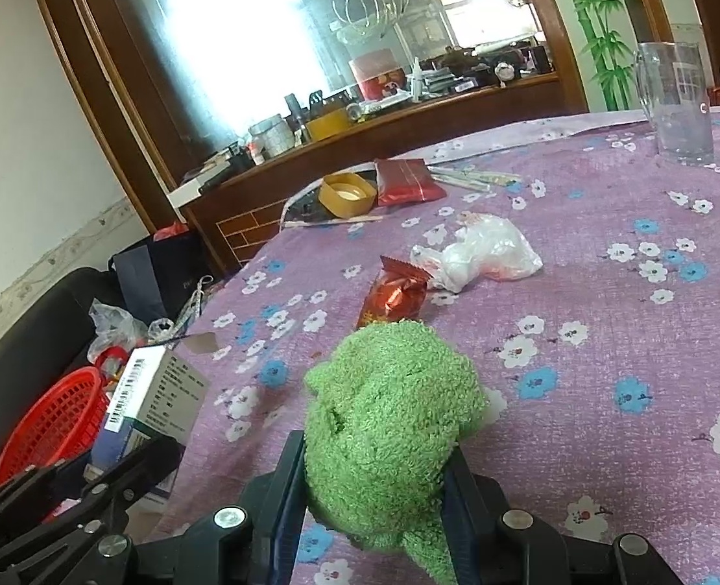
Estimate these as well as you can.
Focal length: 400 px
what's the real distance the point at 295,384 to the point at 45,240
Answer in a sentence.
The Euclidean distance from the point at 295,384 to the point at 45,240 measures 154.9cm.
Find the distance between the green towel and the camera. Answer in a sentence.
From the lens, the green towel is about 9.7cm away.
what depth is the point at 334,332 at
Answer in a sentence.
Measured from the camera, the point at 334,332 is 30.6cm away.
